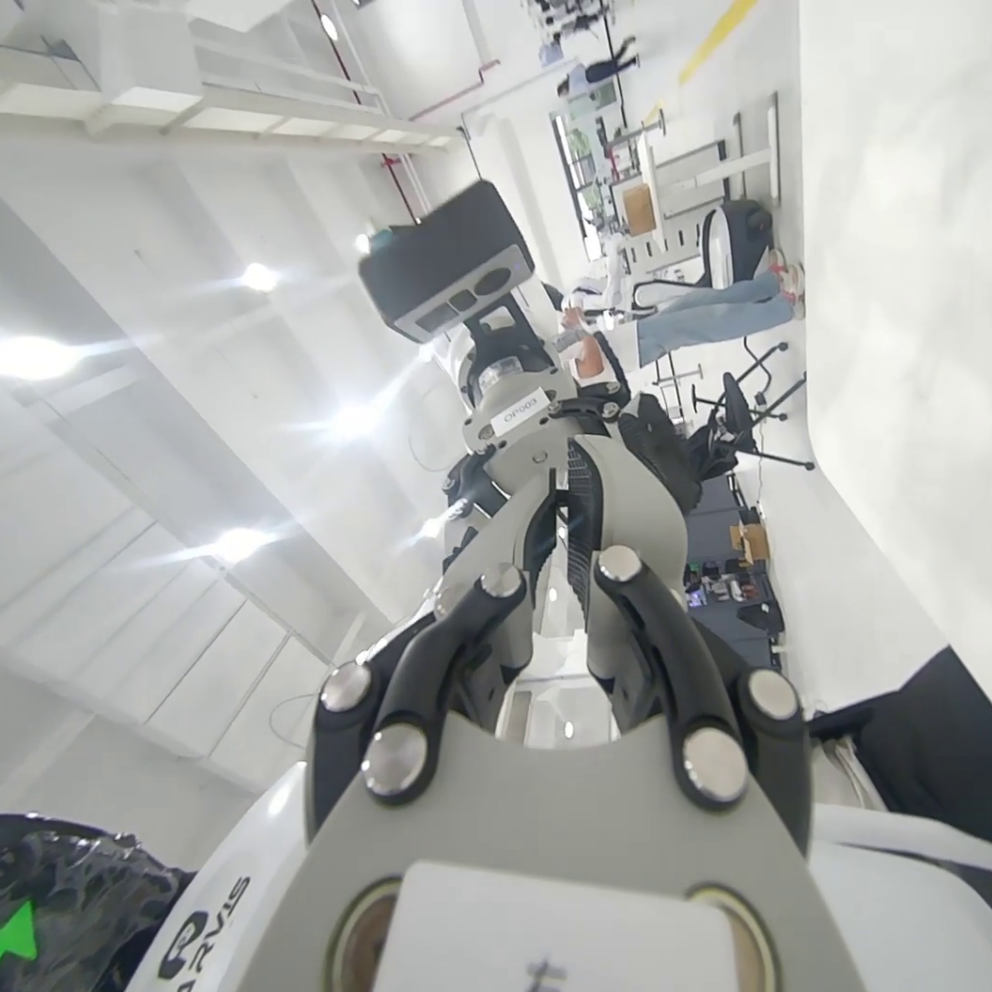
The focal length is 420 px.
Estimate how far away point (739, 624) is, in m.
4.604
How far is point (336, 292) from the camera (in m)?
4.831
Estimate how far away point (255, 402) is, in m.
4.140
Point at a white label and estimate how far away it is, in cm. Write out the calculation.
Location: (467, 928)
Edge pixels: (391, 927), (729, 927)
Size in pixels = 729 − 391 = 338 px
Real size ≈ 3.8 cm
Depth = focal length × real size ÷ size in pixels = 420 × 3.8 ÷ 338 = 4.7 cm
